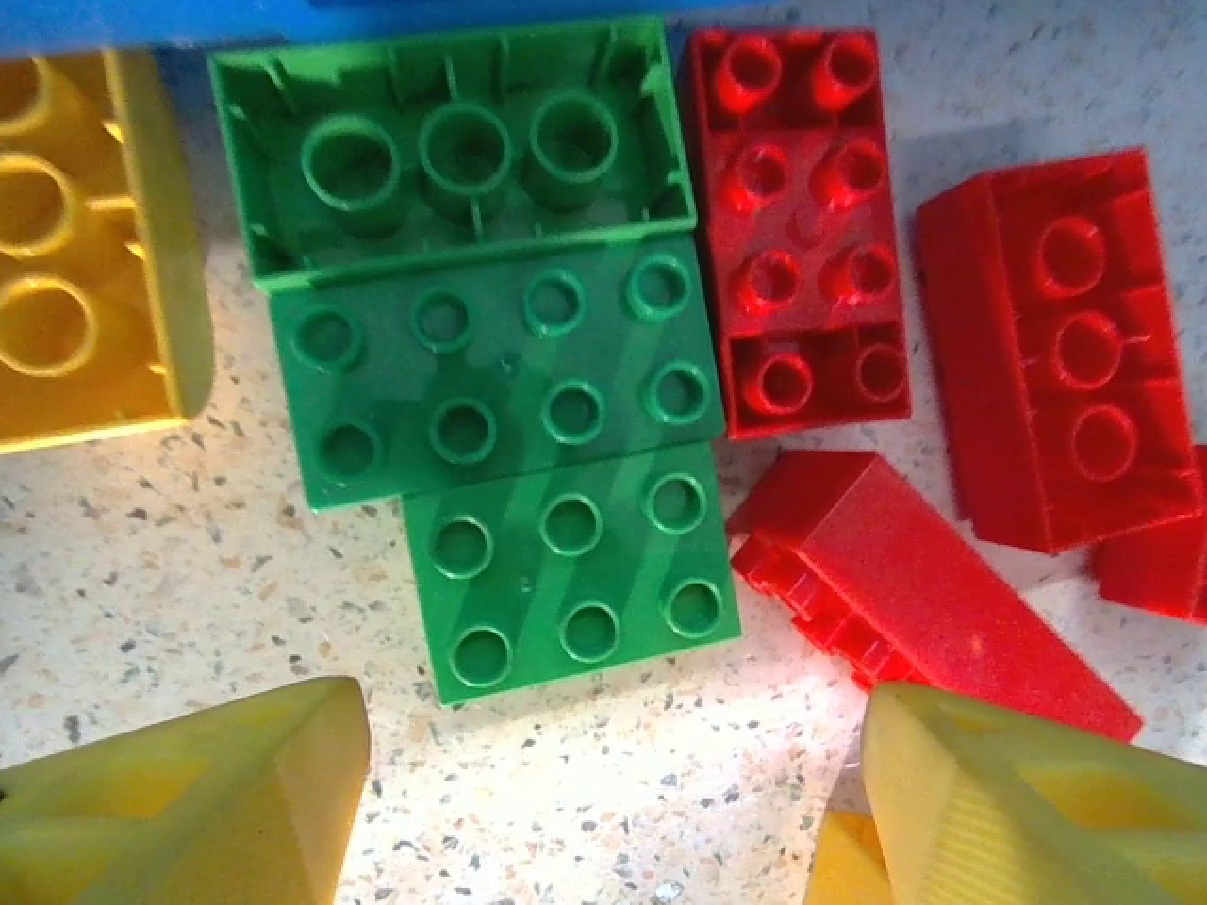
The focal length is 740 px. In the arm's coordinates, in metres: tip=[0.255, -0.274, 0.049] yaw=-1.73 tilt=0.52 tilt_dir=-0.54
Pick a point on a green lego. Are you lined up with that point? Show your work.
Green lego: pixel (572, 570)
Spot straight below the gripper: (592, 684)
Gap right in the image ≈ -0.003 m
Gap up in the image ≈ 0.017 m
Image right, in the arm's axes = (cos(yaw), sin(yaw)) = (cos(-1.73), sin(-1.73)) = (-0.159, -0.987)
Image up, in the arm's axes = (-sin(yaw), cos(yaw)) = (0.987, -0.159)
Move = gap right × image right + gap up × image up = -0.003 × (-0.159, -0.987) + 0.017 × (0.987, -0.159) = (0.017, 0.000) m
Goal = tip + move = (0.255, -0.274) + (0.017, 0.000) = (0.272, -0.274) m
Length of the move = √(0.017² + 0.000²) = 0.017 m
Lined up (within 0.02 m)? 0.017 < 0.02, so yes
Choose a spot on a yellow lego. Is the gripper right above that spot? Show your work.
Yellow lego: pixel (106, 338)
Spot straight below the gripper: (592, 684)
Gap right in the image ≈ -0.066 m
Gap up in the image ≈ 0.049 m
Image right, in the arm's axes = (cos(yaw), sin(yaw)) = (cos(-1.73), sin(-1.73)) = (-0.159, -0.987)
Image up, in the arm's axes = (-sin(yaw), cos(yaw)) = (0.987, -0.159)
Move = gap right × image right + gap up × image up = -0.066 × (-0.159, -0.987) + 0.049 × (0.987, -0.159) = (0.059, 0.057) m
Goal = tip + move = (0.255, -0.274) + (0.059, 0.057) = (0.314, -0.217) m
Length of the move = √(0.059² + 0.057²) = 0.082 m
Lined up (within 0.02 m)? 0.082 ≥ 0.02, so no
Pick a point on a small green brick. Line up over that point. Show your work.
Small green brick: pixel (466, 376)
Spot straight below the gripper: (592, 684)
Gap right in the image ≈ -0.018 m
Gap up in the image ≈ 0.045 m
Image right, in the arm's axes = (cos(yaw), sin(yaw)) = (cos(-1.73), sin(-1.73)) = (-0.159, -0.987)
Image up, in the arm's axes = (-sin(yaw), cos(yaw)) = (0.987, -0.159)
Move = gap right × image right + gap up × image up = -0.018 × (-0.159, -0.987) + 0.045 × (0.987, -0.159) = (0.047, 0.011) m
Goal = tip + move = (0.255, -0.274) + (0.047, 0.011) = (0.302, -0.263) m
Length of the move = √(0.047² + 0.011²) = 0.048 m
Lined up to begin with (within 0.02 m)? 0.048 ≥ 0.02, so no
